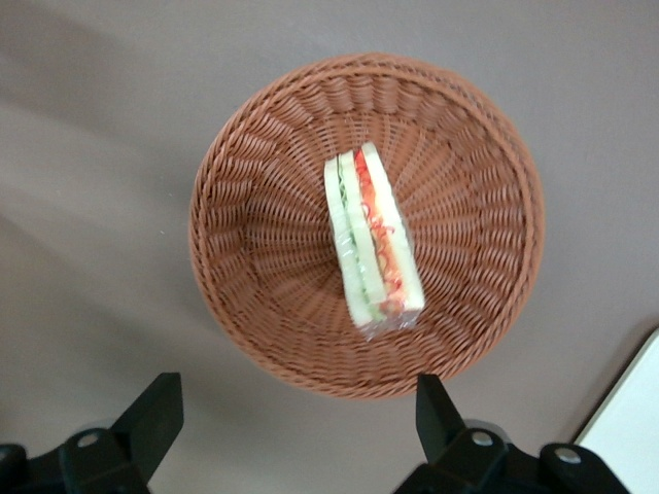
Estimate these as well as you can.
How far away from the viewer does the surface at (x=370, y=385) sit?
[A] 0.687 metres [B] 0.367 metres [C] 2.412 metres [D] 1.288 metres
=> B
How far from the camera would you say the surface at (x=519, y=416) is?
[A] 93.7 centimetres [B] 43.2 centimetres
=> B
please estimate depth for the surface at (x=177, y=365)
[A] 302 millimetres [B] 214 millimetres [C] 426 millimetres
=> C
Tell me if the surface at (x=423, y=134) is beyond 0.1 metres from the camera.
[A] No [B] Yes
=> B
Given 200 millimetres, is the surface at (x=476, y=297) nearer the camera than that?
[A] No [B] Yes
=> A
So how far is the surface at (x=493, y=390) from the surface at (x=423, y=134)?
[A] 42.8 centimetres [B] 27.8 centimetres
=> B
